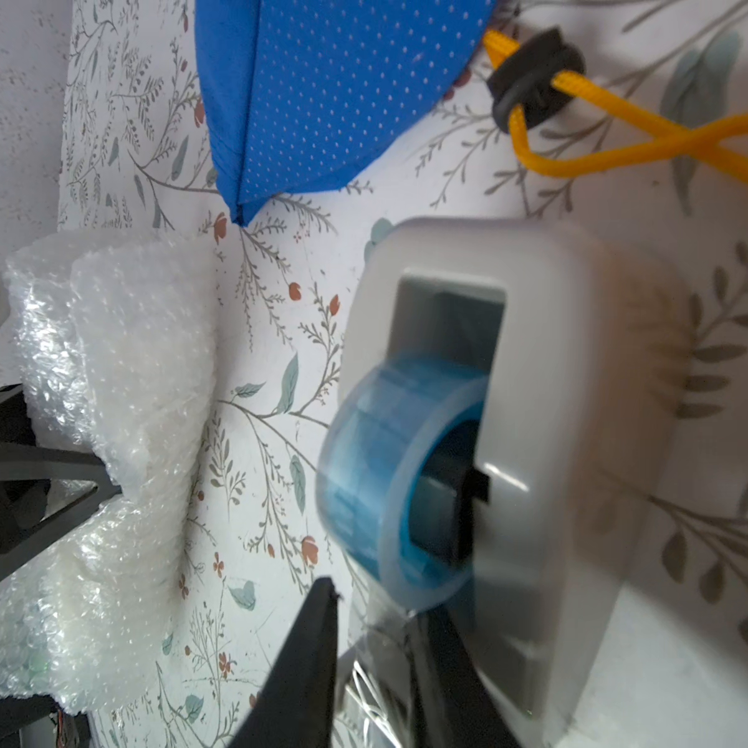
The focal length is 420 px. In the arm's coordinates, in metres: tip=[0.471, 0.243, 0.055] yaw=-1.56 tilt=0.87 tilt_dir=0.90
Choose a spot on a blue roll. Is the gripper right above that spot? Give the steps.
Blue roll: at (417, 396)
Going straight down, the gripper lands at: (470, 552)
Offset right in the image ≈ 0.022 m, after correcting for the viewing angle (in raw pixels, the point is left of the landing spot)
Offset up in the image ≈ 0.046 m
Image right, in the arm's axes = (cos(yaw), sin(yaw)) = (cos(-1.56), sin(-1.56)) = (0.011, -1.000)
Image up, in the arm's axes = (-sin(yaw), cos(yaw)) = (1.000, 0.011)
Move = offset right × image right + offset up × image up = 0.022 × (0.011, -1.000) + 0.046 × (1.000, 0.011) = (0.046, -0.021) m
Goal = tip + move = (0.471, 0.243) + (0.046, -0.021) = (0.517, 0.222) m
Distance to move = √(0.046² + (-0.021)²) = 0.051 m
Lined up (within 0.02 m)? 0.051 ≥ 0.02, so no
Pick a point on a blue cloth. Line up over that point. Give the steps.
Blue cloth: at (322, 76)
Going straight down, the gripper lands at: (470, 552)
Offset right in the image ≈ -0.038 m
Offset up in the image ≈ 0.142 m
Image right, in the arm's axes = (cos(yaw), sin(yaw)) = (cos(-1.56), sin(-1.56)) = (0.011, -1.000)
Image up, in the arm's axes = (-sin(yaw), cos(yaw)) = (1.000, 0.011)
Move = offset right × image right + offset up × image up = -0.038 × (0.011, -1.000) + 0.142 × (1.000, 0.011) = (0.142, 0.040) m
Goal = tip + move = (0.471, 0.243) + (0.142, 0.040) = (0.613, 0.283) m
Distance to move = √(0.142² + 0.040²) = 0.148 m
Lined up before the move (within 0.02 m)? 0.148 ≥ 0.02, so no
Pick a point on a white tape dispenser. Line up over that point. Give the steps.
White tape dispenser: at (517, 333)
Going straight down, the gripper lands at: (470, 552)
Offset right in the image ≈ 0.039 m
Offset up in the image ≈ 0.055 m
Image right, in the arm's axes = (cos(yaw), sin(yaw)) = (cos(-1.56), sin(-1.56)) = (0.011, -1.000)
Image up, in the arm's axes = (-sin(yaw), cos(yaw)) = (1.000, 0.011)
Move = offset right × image right + offset up × image up = 0.039 × (0.011, -1.000) + 0.055 × (1.000, 0.011) = (0.055, -0.038) m
Goal = tip + move = (0.471, 0.243) + (0.055, -0.038) = (0.526, 0.205) m
Distance to move = √(0.055² + (-0.038)²) = 0.067 m
Lined up before the move (within 0.02 m)? 0.067 ≥ 0.02, so no
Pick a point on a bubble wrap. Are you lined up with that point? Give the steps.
Bubble wrap: at (114, 302)
Going straight down, the gripper lands at: (470, 552)
Offset right in the image ≈ -0.123 m
Offset up in the image ≈ 0.077 m
Image right, in the arm's axes = (cos(yaw), sin(yaw)) = (cos(-1.56), sin(-1.56)) = (0.011, -1.000)
Image up, in the arm's axes = (-sin(yaw), cos(yaw)) = (1.000, 0.011)
Move = offset right × image right + offset up × image up = -0.123 × (0.011, -1.000) + 0.077 × (1.000, 0.011) = (0.076, 0.124) m
Goal = tip + move = (0.471, 0.243) + (0.076, 0.124) = (0.547, 0.367) m
Distance to move = √(0.076² + 0.124²) = 0.145 m
Lined up (within 0.02 m)? 0.145 ≥ 0.02, so no
